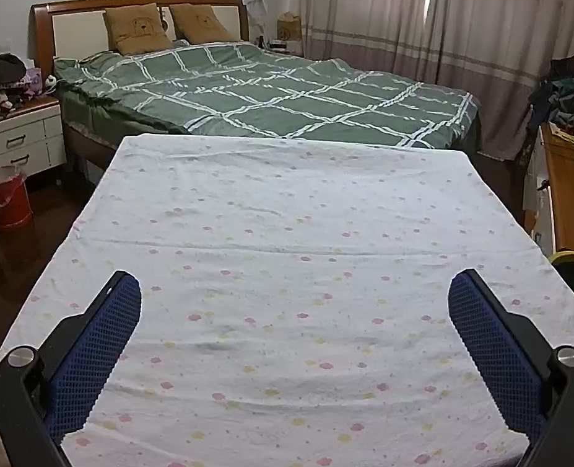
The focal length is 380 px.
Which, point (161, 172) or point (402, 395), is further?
point (161, 172)

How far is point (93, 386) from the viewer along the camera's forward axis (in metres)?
0.081

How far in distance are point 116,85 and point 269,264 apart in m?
1.709

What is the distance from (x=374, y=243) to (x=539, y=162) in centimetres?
180.1

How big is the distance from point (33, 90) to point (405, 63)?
9.514 feet

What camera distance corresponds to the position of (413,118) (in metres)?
1.534

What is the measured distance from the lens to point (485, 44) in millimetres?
2555

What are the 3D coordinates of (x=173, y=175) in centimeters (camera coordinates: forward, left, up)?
(56.1, 17.3, 8.5)

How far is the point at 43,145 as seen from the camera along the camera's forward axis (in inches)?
67.69

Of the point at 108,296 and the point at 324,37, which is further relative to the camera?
the point at 324,37

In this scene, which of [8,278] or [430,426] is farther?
[8,278]

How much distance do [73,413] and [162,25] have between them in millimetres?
2827

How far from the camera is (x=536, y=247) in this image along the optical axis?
465 millimetres

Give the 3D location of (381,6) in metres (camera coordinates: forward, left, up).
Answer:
(2.884, -0.850, 1.984)

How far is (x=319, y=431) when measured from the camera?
25.6cm

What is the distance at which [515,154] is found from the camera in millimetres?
2752

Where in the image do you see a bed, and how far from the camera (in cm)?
[268, 98], 165.7 cm

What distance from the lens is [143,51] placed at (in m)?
2.097

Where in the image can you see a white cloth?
[293, 259]
